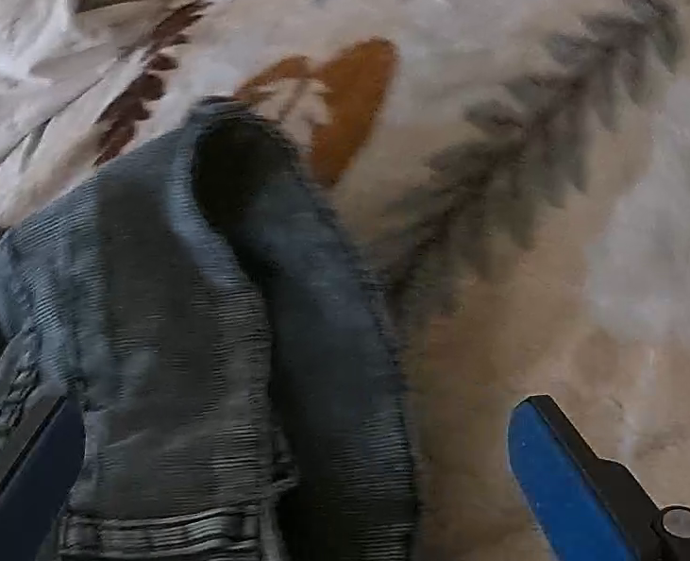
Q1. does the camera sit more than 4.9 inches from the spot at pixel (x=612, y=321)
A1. yes

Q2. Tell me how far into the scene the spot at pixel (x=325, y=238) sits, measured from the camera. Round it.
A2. Maybe 7 inches.

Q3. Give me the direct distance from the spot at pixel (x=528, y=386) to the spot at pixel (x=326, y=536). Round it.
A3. About 3 inches apart.

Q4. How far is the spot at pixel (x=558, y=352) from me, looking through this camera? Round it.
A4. 6 inches.

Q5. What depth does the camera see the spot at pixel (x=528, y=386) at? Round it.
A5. The depth is 6 inches.

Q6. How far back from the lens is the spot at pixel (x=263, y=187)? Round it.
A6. Its depth is about 7 inches.

